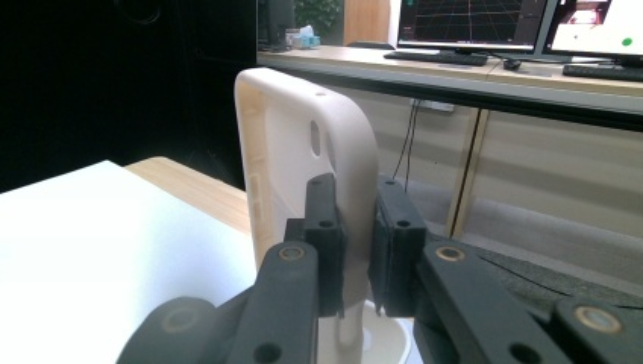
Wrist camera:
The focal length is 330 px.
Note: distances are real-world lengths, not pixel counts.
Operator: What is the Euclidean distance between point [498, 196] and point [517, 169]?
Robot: About 0.14 m
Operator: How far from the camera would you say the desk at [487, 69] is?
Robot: About 1.24 m
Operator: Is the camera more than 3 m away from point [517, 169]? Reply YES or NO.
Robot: NO
